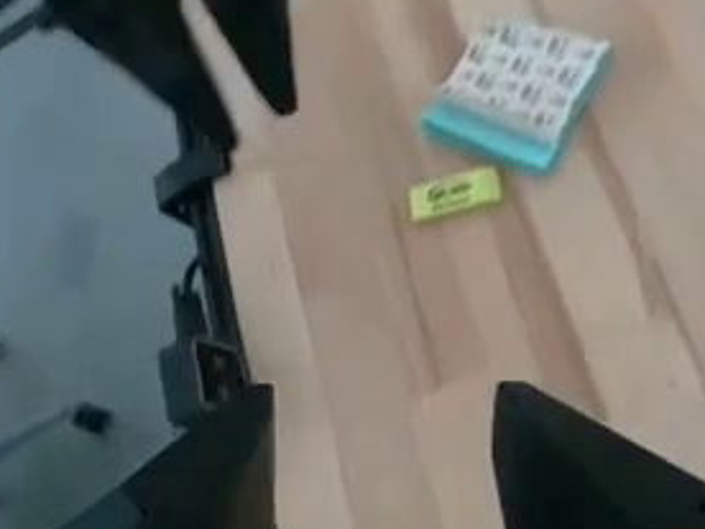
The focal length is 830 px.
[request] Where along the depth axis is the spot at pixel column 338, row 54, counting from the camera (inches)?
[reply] 20.8 inches.
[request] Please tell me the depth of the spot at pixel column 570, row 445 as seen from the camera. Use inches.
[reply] 3.4 inches.
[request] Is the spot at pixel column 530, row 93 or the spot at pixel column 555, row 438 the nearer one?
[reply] The spot at pixel column 555, row 438.
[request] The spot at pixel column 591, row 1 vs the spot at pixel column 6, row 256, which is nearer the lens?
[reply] The spot at pixel column 591, row 1.
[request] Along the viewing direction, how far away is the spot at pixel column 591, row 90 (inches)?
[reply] 17.3 inches.
